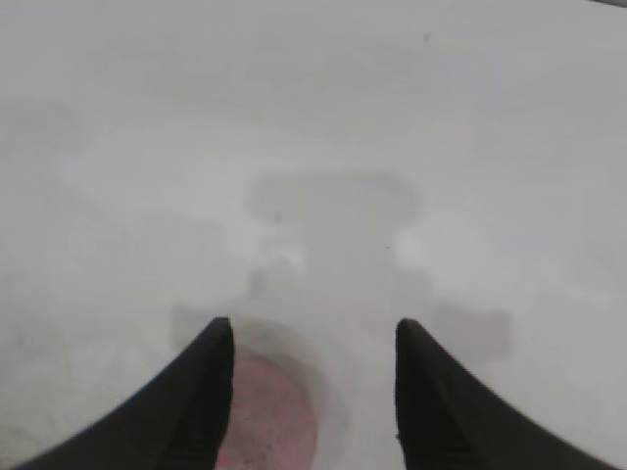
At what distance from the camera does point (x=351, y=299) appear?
232mm or so.
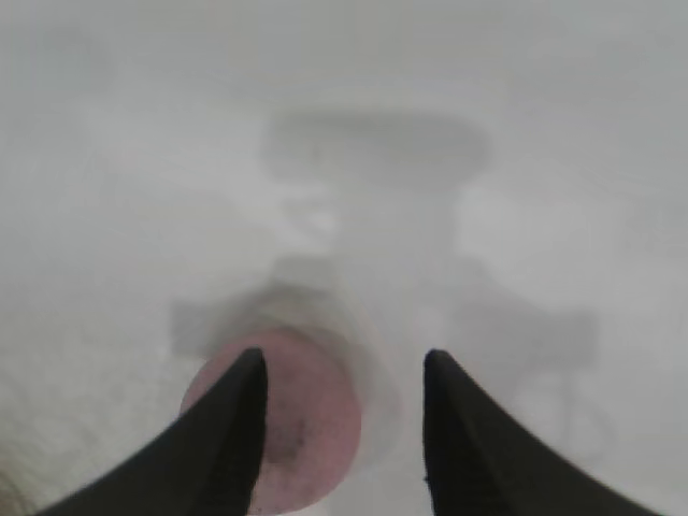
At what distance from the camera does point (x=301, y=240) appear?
201mm or so.
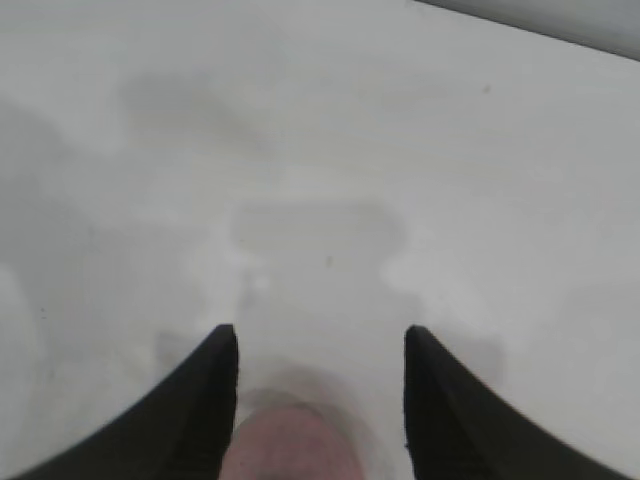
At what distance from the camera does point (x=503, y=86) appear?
240mm or so.
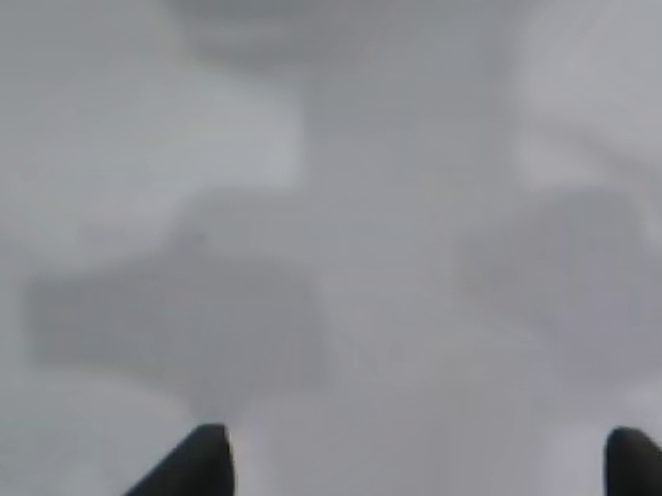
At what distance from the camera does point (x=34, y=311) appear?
203mm or so.
